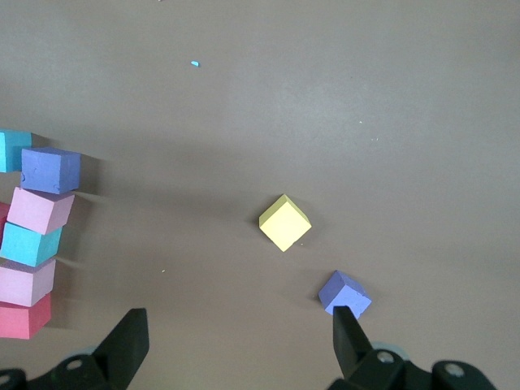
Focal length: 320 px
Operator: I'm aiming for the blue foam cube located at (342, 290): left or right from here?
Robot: Right
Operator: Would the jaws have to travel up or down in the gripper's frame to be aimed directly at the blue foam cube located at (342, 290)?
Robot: Down
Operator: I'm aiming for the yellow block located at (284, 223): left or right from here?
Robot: Right
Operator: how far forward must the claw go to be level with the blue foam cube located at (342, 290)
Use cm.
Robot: 35.0 cm
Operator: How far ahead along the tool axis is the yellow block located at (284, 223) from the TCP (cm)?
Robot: 33.7 cm
